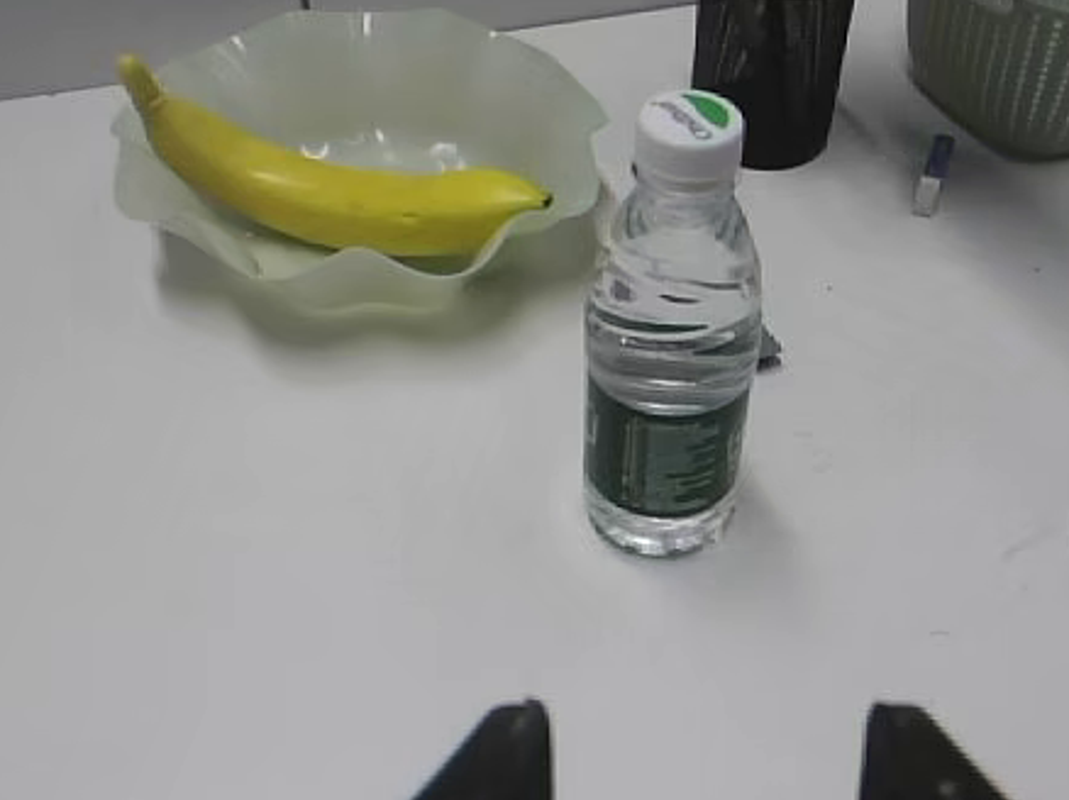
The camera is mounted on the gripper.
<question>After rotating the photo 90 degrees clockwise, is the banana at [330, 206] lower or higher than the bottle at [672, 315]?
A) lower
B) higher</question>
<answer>B) higher</answer>
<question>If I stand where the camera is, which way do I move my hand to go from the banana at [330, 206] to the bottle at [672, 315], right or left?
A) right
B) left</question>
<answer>A) right</answer>
